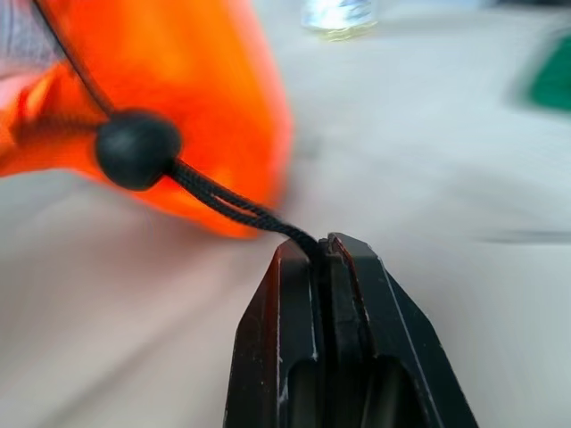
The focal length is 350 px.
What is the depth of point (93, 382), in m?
0.125
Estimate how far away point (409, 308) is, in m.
0.065
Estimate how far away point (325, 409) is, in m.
0.061
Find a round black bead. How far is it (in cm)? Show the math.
Location: (137, 144)
Endpoints: (109, 179), (157, 117)
Size in the image = sqrt((157 - 109)^2 + (179 - 117)^2) = 78 px
Real size ≈ 1.9 cm
Depth = focal length * real size / size in the image = 350 * 1.9 / 78 = 8.5 cm
